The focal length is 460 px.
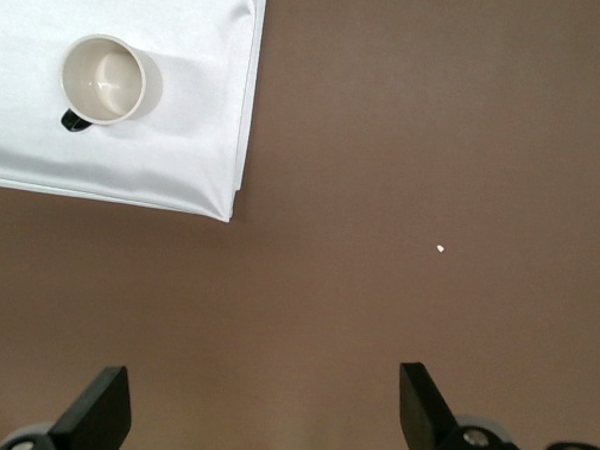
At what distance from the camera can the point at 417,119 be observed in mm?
571

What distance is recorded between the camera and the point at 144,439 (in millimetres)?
691

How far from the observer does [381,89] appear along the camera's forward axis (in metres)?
0.563

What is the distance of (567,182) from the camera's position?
58.9cm

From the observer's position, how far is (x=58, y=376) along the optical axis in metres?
0.667

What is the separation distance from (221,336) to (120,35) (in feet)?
1.365

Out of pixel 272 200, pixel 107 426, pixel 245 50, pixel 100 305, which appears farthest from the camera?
pixel 100 305

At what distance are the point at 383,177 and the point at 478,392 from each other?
34.2cm

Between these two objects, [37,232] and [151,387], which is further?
[151,387]

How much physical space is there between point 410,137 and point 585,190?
23.9 cm

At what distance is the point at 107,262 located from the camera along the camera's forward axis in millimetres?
623

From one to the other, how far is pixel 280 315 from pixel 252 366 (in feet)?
0.292

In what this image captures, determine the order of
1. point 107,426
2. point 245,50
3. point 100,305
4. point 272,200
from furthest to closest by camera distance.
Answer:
1. point 100,305
2. point 272,200
3. point 245,50
4. point 107,426

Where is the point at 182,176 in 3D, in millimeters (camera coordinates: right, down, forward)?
(-150, -62, 584)

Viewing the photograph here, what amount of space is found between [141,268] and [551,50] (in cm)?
59.3

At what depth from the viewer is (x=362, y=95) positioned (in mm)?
565

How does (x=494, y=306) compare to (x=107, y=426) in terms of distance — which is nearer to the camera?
(x=107, y=426)

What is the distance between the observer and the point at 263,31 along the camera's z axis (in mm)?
547

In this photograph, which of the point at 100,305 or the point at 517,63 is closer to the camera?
the point at 517,63

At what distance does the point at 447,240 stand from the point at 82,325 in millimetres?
516

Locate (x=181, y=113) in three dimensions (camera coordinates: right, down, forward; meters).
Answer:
(-0.149, -0.140, 0.568)

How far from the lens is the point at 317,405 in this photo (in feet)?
2.209

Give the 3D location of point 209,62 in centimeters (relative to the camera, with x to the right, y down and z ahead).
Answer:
(-11.1, -19.9, 55.3)
